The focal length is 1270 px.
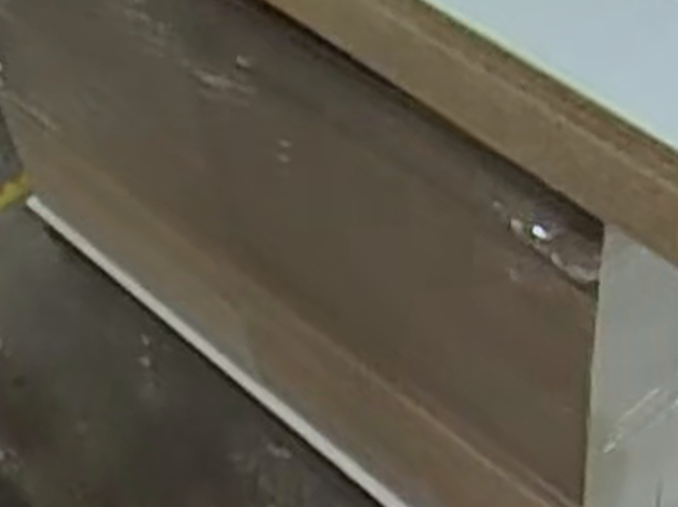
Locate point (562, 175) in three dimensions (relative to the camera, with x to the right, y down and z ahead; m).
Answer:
(0.165, -0.058, 0.933)

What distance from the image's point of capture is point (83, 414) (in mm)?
1835

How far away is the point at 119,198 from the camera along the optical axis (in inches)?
65.02

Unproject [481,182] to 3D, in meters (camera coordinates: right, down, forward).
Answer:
(0.115, -0.057, 1.021)

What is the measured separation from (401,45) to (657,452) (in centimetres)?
58.3

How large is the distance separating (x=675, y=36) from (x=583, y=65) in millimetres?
70

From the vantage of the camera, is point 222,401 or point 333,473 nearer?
point 333,473

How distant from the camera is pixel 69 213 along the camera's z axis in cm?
178.9

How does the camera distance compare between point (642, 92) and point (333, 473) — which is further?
point (333, 473)

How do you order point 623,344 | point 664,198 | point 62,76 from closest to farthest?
point 664,198 < point 623,344 < point 62,76

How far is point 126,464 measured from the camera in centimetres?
176.5

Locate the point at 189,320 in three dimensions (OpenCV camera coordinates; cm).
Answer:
(-19.7, 8.9, 172.6)

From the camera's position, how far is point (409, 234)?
3.610 feet

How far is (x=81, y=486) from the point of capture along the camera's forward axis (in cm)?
171.6

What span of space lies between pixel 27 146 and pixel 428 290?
85.3 centimetres

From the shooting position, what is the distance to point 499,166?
99.8 cm

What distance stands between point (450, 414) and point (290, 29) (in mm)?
427

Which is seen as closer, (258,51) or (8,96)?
(258,51)

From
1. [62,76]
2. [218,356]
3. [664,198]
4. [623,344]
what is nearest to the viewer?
[664,198]

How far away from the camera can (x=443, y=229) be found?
1.071m

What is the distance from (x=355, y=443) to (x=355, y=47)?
698 mm

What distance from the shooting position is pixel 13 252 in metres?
2.030

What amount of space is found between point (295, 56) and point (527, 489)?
47.9 centimetres
